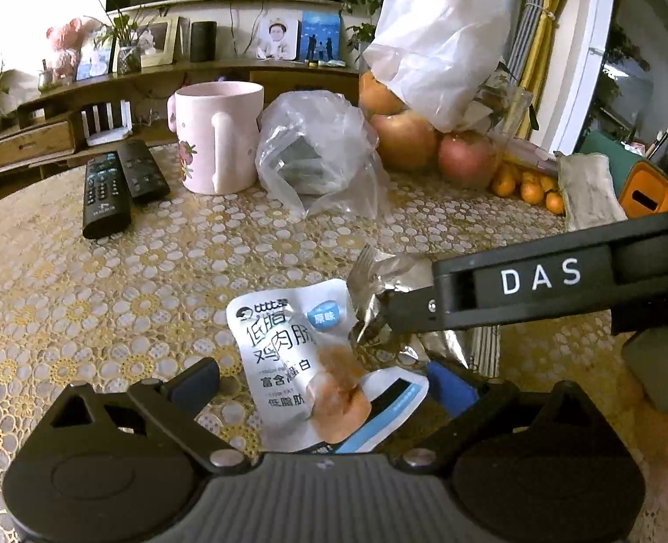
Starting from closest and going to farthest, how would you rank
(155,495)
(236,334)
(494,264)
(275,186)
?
(155,495), (494,264), (236,334), (275,186)

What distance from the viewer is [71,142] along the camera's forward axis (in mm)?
1065

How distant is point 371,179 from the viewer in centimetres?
28.6

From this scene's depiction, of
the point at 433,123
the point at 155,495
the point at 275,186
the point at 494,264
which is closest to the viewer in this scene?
the point at 155,495

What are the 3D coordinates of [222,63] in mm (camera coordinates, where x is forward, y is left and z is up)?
(1197, 490, 935)

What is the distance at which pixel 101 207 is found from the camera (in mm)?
222

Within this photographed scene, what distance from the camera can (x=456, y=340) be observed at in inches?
5.50

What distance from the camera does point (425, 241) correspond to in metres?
0.274

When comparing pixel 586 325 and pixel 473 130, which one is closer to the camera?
pixel 586 325

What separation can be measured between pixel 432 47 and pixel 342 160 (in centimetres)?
14.5

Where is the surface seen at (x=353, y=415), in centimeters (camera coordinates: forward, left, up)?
(12.8, -0.8, -6.0)

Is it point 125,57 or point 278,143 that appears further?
point 125,57

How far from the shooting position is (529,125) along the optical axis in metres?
1.281

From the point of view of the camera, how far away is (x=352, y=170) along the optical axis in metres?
0.273

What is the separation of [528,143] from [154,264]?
570 millimetres

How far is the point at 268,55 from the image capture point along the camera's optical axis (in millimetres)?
1359

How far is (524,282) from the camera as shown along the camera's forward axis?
0.080 m

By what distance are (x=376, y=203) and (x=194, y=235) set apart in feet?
0.514

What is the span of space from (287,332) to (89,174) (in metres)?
0.288

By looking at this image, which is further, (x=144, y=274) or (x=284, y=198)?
(x=284, y=198)

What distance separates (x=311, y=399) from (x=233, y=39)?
5.723 feet

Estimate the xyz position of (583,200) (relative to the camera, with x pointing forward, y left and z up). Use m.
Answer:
(0.399, -0.392, 0.115)

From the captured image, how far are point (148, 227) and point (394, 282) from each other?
199mm
